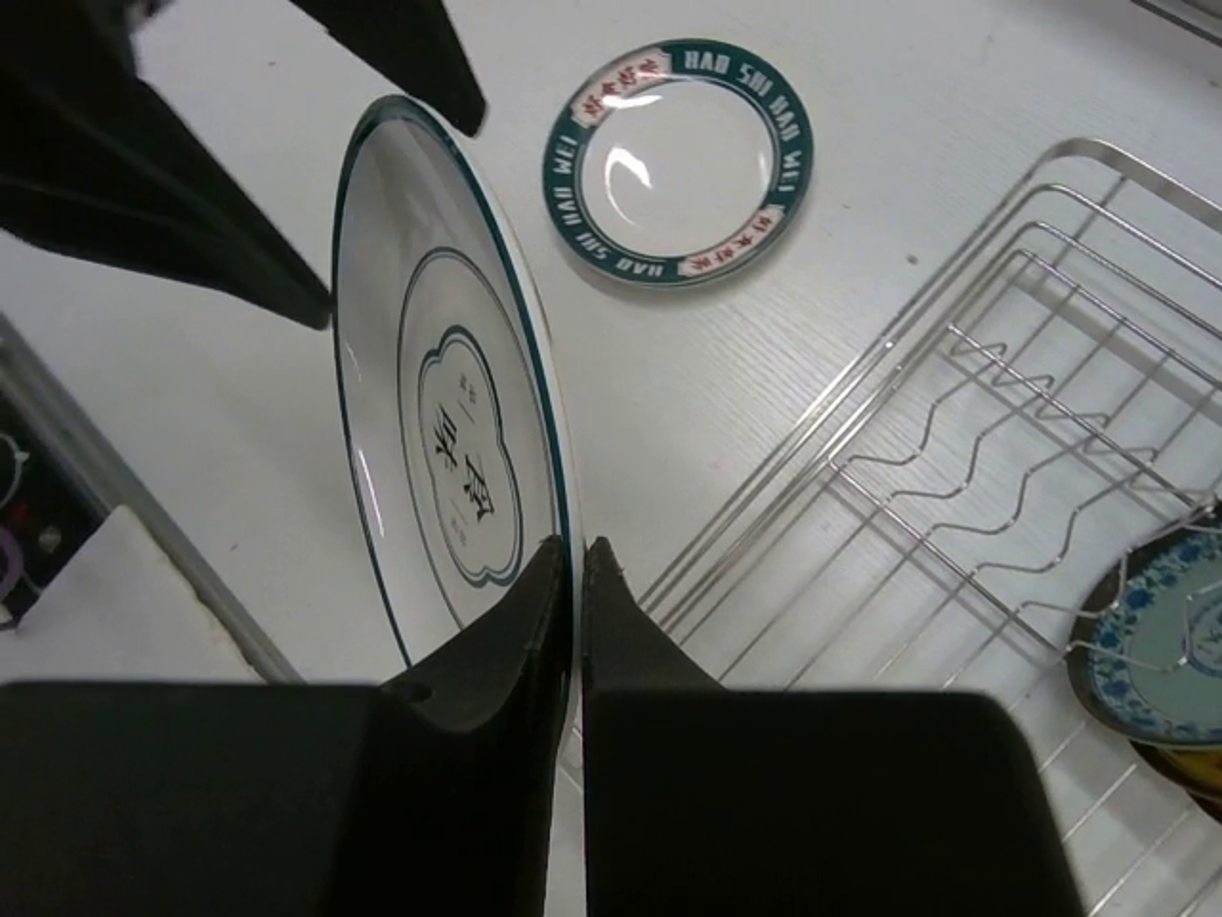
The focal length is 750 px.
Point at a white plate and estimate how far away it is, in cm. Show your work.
Position in the image: (680, 151)
Edge pixels: (545, 163), (812, 163)
Size in pixels = 812 - 545 = 267 px
True size: about 18.1 cm
Depth = focal length * true size / size in pixels = 750 * 18.1 / 267 = 50.8 cm
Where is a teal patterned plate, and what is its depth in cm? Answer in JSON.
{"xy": [1142, 660], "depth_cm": 36.7}
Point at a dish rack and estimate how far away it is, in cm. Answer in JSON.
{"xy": [1028, 421], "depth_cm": 44.3}
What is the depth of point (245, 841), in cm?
3.0
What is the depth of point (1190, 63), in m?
0.457
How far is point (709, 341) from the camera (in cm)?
49.5
